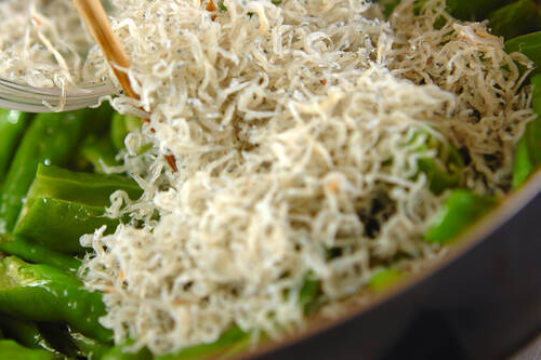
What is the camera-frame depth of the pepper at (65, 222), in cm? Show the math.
Edge pixels: (23, 215), (112, 232)
True size across the line of sight ≈ 2.7 cm
Apparent size = √((112 − 23)² + (232 − 215)²) = 91 px
Focal length ≈ 2230 px
Depth = focal length × true size / apparent size = 2230 × 2.7 / 91 = 66.2 cm
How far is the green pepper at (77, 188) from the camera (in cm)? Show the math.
Edge pixels: (28, 190), (142, 190)
True size across the line of sight ≈ 3.5 cm
Apparent size = 142 − 28 = 114 px
Depth = focal length × true size / apparent size = 2230 × 3.5 / 114 = 68.5 cm
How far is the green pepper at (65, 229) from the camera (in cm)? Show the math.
Edge pixels: (23, 214), (112, 232)
True size across the line of sight ≈ 2.7 cm
Apparent size = √((112 − 23)² + (232 − 214)²) = 91 px
Depth = focal length × true size / apparent size = 2230 × 2.7 / 91 = 66.2 cm
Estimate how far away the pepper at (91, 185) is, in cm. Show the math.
Edge pixels: (29, 188), (141, 190)
True size across the line of sight ≈ 3.4 cm
Apparent size = √((141 − 29)² + (190 − 188)²) = 112 px
Depth = focal length × true size / apparent size = 2230 × 3.4 / 112 = 67.7 cm
